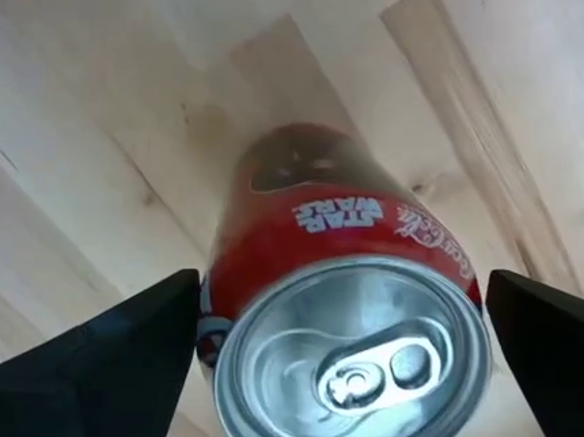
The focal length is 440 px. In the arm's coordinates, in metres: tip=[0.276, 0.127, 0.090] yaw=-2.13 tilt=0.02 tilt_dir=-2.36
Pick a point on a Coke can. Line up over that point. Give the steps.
Coke can: pixel (341, 345)
Spot straight below the gripper: (356, 291)
Offset right in the picture ≈ -0.005 m
Offset up in the picture ≈ 0.002 m
Picture right, in the arm's axes = (cos(yaw), sin(yaw)) = (cos(-2.13), sin(-2.13)) = (-0.531, -0.848)
Picture up, in the arm's axes = (-sin(yaw), cos(yaw)) = (0.848, -0.531)
Move = offset right · picture right + offset up · picture up = -0.005 · (-0.531, -0.848) + 0.002 · (0.848, -0.531) = (0.004, 0.003) m
Goal = tip + move = (0.276, 0.127) + (0.004, 0.003) = (0.280, 0.130) m
Length of the move = √(0.004² + 0.003²) = 0.005 m
Lined up to begin with (within 0.02 m)? 0.005 < 0.02, so yes
